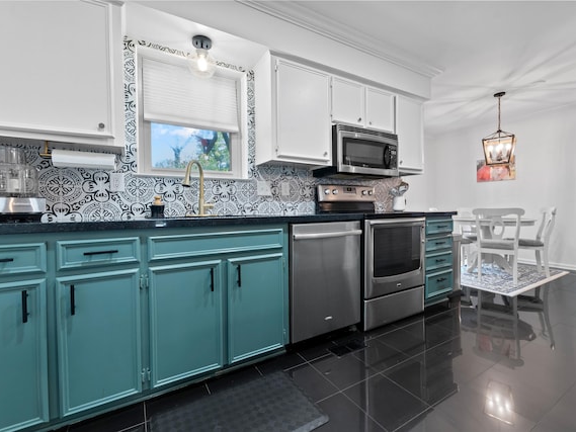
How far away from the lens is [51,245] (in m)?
1.14

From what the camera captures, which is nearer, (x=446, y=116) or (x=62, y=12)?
(x=62, y=12)

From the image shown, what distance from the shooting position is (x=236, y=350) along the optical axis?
159 cm

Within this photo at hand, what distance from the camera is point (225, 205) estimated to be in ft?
7.21

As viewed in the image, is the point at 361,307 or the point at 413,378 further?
the point at 361,307

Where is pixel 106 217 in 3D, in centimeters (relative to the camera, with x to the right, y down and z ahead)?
(-123, 1, 174)

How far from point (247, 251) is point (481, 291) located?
305 cm

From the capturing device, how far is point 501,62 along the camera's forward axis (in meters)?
3.01

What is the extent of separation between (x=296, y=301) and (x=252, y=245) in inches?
21.0

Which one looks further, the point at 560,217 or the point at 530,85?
the point at 560,217

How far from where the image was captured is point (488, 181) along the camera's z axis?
208 inches

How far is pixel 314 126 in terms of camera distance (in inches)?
91.0

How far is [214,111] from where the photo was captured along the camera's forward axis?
2.24 m

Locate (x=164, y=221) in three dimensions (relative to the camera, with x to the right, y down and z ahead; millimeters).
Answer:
(-650, 27, 1358)

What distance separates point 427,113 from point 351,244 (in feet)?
12.6

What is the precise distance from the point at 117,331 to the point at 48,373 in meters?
0.29

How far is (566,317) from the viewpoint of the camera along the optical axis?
2446 millimetres

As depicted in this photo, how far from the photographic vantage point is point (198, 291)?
1468 millimetres

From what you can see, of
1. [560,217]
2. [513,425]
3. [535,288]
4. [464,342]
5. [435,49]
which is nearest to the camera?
[513,425]

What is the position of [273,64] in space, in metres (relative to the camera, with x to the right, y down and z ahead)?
(-0.12, -1.23, 2.12)

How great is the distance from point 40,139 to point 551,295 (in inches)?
188

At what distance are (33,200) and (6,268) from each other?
1.45ft

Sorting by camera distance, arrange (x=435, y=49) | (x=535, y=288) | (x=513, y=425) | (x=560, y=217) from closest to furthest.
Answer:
(x=513, y=425), (x=435, y=49), (x=535, y=288), (x=560, y=217)
